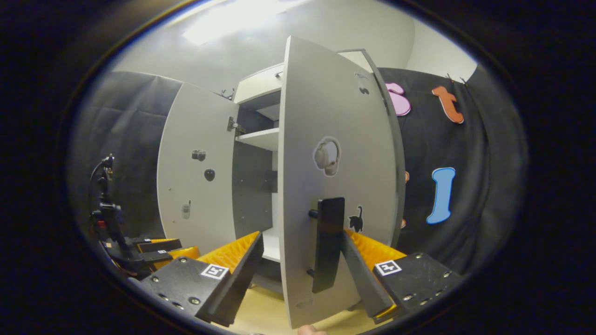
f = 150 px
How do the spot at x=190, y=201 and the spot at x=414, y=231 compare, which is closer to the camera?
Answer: spot at x=190, y=201
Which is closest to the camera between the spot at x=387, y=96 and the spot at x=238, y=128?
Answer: spot at x=387, y=96
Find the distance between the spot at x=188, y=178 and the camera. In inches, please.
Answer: 13.2
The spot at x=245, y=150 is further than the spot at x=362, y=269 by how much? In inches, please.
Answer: 19.0
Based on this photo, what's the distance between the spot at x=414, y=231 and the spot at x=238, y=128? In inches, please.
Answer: 34.9
